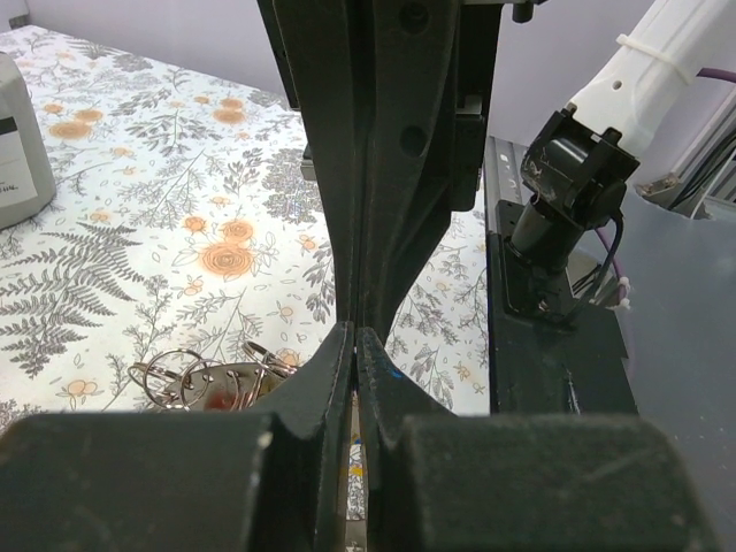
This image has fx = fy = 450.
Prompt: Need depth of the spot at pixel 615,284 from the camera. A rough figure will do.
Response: 48 centimeters.

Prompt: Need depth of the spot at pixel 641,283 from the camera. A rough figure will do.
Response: 50 centimeters.

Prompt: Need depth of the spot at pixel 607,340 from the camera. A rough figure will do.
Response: 41 centimeters.

